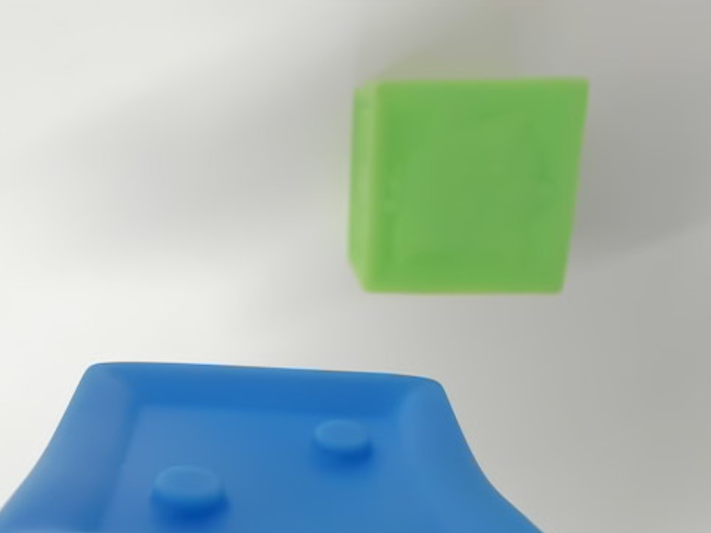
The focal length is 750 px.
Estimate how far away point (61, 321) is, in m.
0.259
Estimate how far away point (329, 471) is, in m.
0.085
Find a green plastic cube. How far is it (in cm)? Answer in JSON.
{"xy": [465, 186], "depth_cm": 19.4}
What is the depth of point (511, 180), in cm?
19.3
